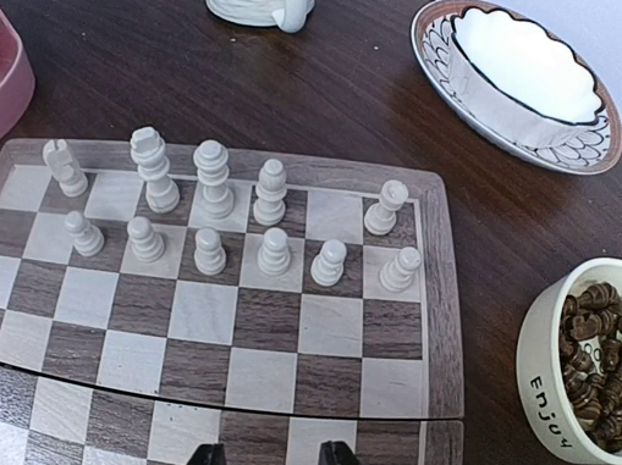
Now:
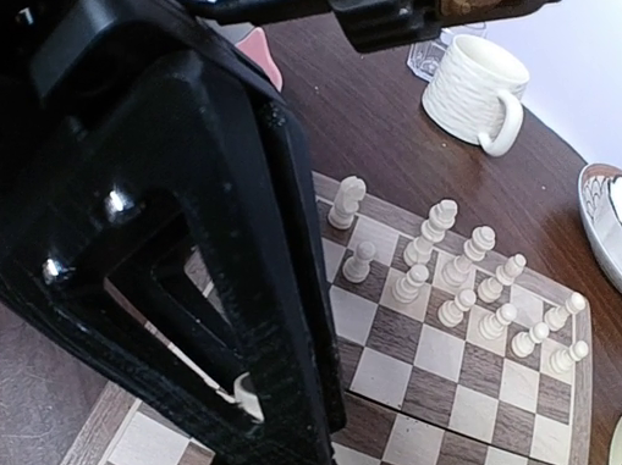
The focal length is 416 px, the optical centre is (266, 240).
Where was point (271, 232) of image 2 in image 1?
moved
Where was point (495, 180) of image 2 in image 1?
[304, 58]
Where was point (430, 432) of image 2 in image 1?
[202, 416]
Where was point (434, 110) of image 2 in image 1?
[214, 5]
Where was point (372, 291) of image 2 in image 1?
[110, 259]
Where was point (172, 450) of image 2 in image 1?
out of view
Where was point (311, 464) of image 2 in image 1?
moved
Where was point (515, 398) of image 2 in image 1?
[324, 344]
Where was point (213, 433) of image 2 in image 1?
moved
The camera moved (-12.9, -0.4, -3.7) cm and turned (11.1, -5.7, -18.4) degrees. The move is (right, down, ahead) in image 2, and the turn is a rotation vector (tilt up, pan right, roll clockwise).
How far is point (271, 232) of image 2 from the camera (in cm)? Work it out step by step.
Same point in image 1: it moved, so can't triangulate
Depth ≈ 6.8 cm
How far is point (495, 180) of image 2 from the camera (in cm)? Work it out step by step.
Same point in image 1: (304, 58)
Lens distortion: too large to triangulate
Depth ≈ 36.4 cm
